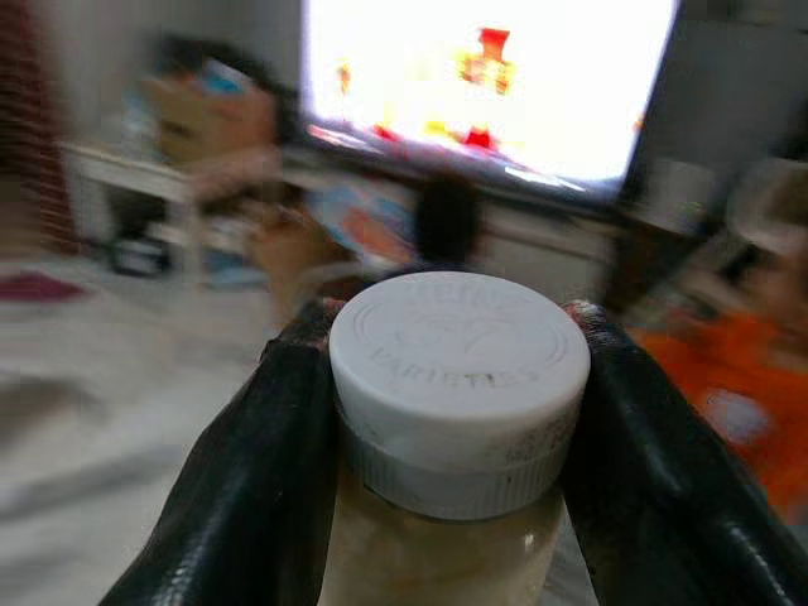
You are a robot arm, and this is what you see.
the bottle cap distance from lens	0.066m.
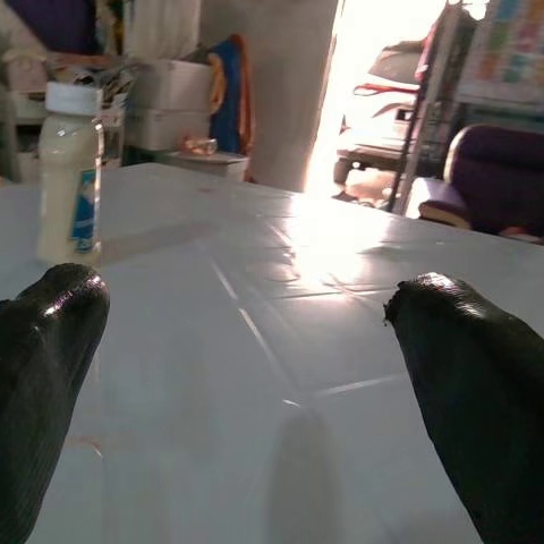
the bottle cap distance from lens	0.321m.
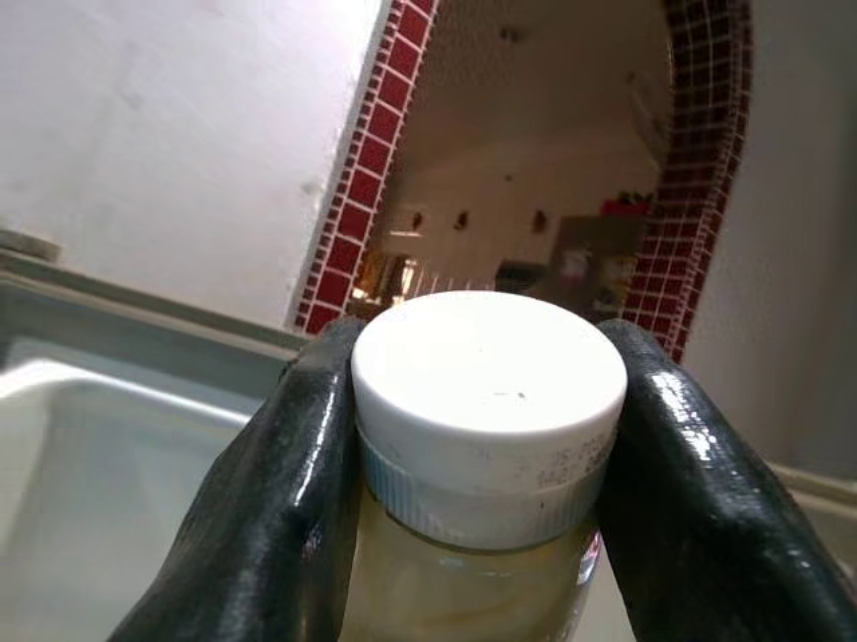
the bottle cap distance from lens	0.066m.
